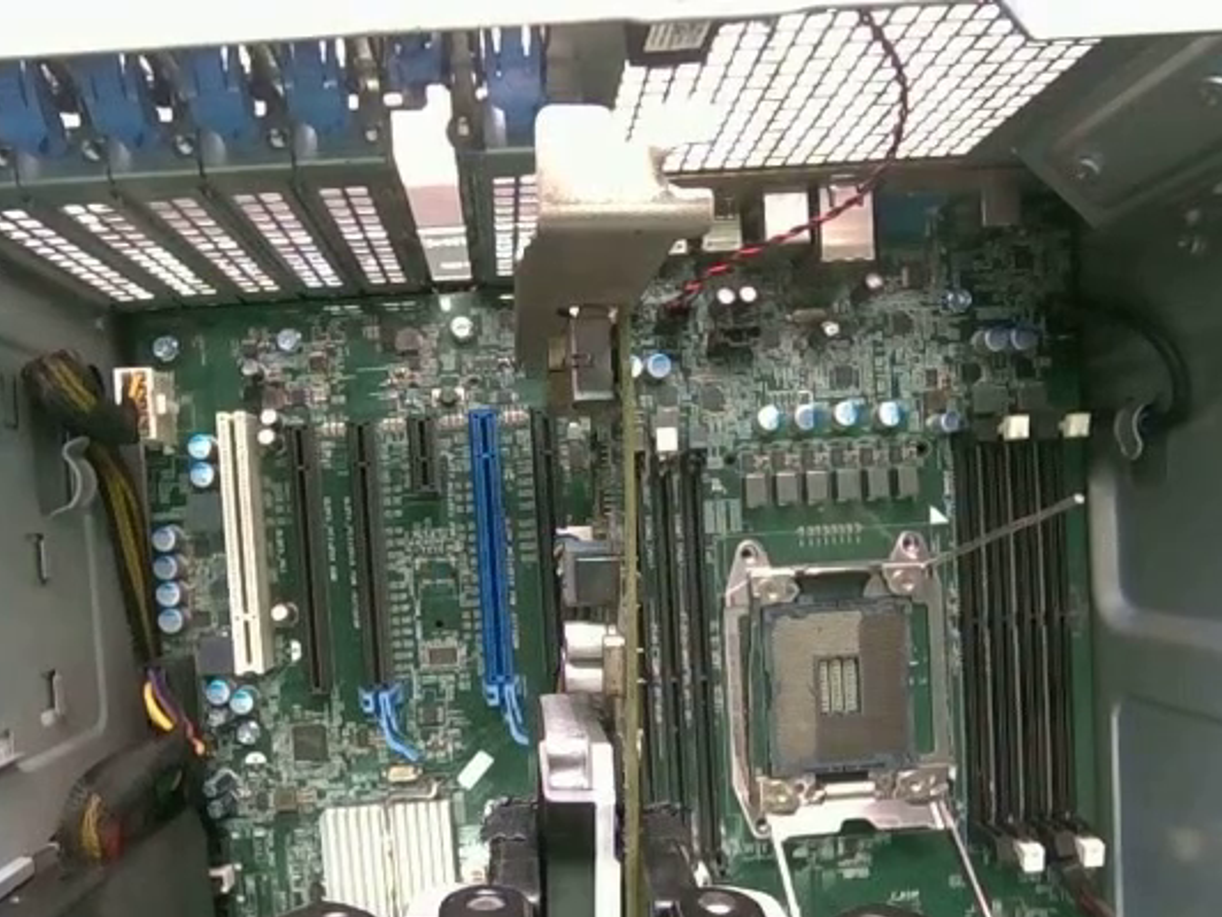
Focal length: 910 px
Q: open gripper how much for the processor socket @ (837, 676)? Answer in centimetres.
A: around 7.7cm
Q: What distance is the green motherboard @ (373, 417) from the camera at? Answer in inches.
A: around 12.2in
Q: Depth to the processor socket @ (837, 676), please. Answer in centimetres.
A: around 31.4cm
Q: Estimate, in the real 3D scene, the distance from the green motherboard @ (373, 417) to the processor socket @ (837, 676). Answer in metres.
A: around 0.183m
